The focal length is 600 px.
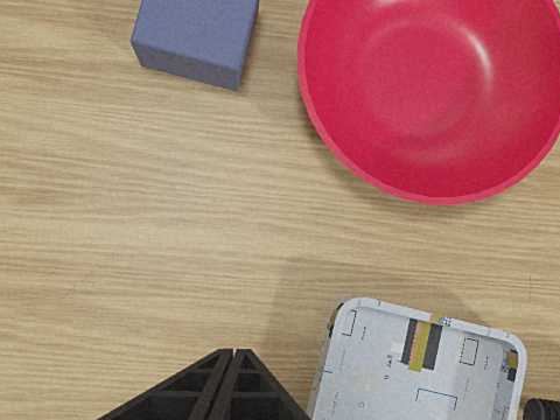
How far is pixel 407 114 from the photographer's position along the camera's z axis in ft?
0.858

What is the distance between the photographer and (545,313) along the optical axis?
262mm

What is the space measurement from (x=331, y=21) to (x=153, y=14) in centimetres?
7.4

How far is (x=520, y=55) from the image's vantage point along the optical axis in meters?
0.259

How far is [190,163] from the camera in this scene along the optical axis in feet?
0.840

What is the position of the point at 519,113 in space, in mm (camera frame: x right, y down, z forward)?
(104, -42, 256)

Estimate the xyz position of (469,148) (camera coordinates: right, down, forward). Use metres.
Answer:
(0.083, -0.027, 0.259)

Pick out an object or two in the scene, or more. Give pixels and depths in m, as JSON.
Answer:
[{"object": "block", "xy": [196, 39], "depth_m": 0.231}, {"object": "bowl", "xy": [436, 91], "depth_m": 0.264}]

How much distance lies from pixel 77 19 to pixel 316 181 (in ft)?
0.407

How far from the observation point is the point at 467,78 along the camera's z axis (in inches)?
10.45

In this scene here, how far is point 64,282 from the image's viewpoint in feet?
0.811

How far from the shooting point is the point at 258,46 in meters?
0.263

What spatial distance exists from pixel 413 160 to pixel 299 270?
6.9 centimetres

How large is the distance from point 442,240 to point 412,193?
0.131 feet

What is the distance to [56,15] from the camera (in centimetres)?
25.8
